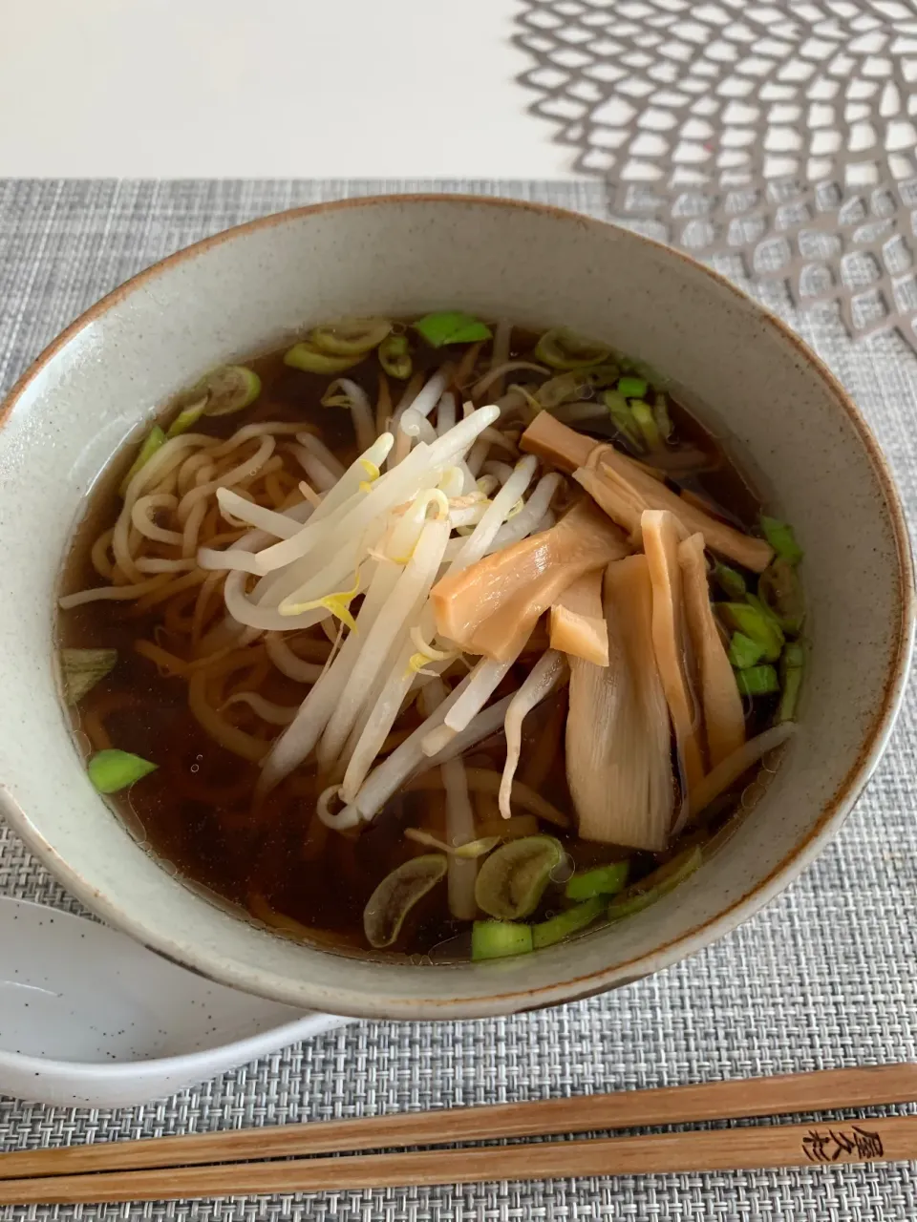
Question: 30mm of clearance, enough for the chopped scallion @ column 518, row 876? Return a boolean.
Answer: true

Question: What's the z-distance of the sliced green onion @ column 655, row 885 from the camera (mm)? Use a full sentence.
Answer: Along the camera's viewing axis, the sliced green onion @ column 655, row 885 is 240mm out.

Question: Actual length of the chopped scallion @ column 518, row 876, please. [mm] Use a full sentence.
Answer: Judging from the image, the chopped scallion @ column 518, row 876 is about 19mm long.

Question: Figure out the length of the sliced green onion @ column 655, row 885. [mm] Use a full sentence.
Answer: The overall length of the sliced green onion @ column 655, row 885 works out to 21mm.

